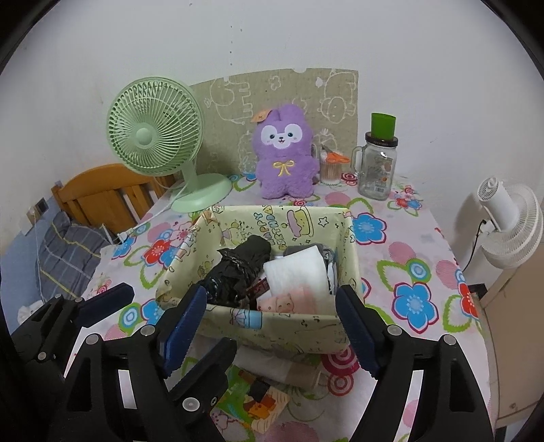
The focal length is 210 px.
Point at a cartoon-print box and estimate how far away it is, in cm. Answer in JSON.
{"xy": [272, 326], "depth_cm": 15.9}
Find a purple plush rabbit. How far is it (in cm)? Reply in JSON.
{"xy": [285, 156], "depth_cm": 41.6}
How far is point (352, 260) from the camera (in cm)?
19.0
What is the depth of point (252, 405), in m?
0.152
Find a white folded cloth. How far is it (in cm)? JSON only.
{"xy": [295, 272], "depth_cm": 22.4}
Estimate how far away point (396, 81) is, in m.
0.339
